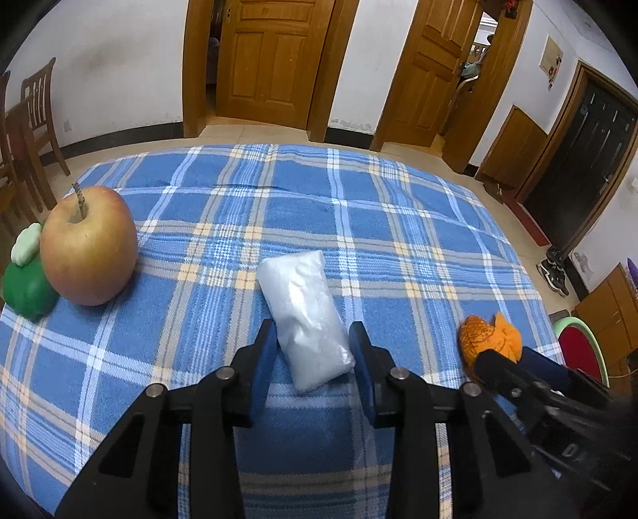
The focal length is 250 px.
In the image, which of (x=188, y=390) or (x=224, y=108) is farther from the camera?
(x=224, y=108)

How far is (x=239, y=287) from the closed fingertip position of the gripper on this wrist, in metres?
0.05

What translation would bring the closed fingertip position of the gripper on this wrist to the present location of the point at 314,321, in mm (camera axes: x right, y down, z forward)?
(-1, -8, -17)

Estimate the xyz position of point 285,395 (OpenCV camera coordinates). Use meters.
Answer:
(-0.015, 0.064, 0.107)

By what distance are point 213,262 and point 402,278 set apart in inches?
5.10

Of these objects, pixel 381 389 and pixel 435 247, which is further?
pixel 435 247

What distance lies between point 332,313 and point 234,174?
16.1 cm

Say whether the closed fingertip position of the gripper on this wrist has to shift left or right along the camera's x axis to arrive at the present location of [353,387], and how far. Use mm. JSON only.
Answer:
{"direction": "right", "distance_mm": 20}

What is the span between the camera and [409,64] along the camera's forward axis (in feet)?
3.74

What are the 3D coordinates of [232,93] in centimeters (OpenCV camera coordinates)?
(-64.9, -132.6, 149.4)

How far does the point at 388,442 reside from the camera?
9.8 cm

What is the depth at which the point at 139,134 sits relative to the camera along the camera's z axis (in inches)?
48.05

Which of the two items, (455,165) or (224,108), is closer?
(224,108)

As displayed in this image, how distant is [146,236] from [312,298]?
0.13 m

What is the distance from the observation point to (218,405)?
0.06 m

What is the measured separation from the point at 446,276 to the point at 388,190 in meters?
0.11

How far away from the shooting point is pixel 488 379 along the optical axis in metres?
0.10

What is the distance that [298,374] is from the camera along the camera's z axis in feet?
0.35

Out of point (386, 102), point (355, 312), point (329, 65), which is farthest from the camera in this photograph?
point (386, 102)

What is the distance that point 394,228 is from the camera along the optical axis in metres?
0.20

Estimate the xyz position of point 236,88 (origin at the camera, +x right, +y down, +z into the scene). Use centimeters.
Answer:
(-61.0, -134.9, 146.1)

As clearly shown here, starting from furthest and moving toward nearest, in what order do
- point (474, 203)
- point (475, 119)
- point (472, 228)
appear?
point (475, 119), point (474, 203), point (472, 228)

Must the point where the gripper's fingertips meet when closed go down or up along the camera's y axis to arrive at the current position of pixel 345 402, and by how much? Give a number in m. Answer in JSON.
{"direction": "down", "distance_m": 0.035}

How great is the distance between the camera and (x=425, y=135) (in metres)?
1.98

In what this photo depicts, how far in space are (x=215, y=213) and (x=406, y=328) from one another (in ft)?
0.52

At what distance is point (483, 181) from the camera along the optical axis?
1932 mm

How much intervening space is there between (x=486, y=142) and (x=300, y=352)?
2428 millimetres
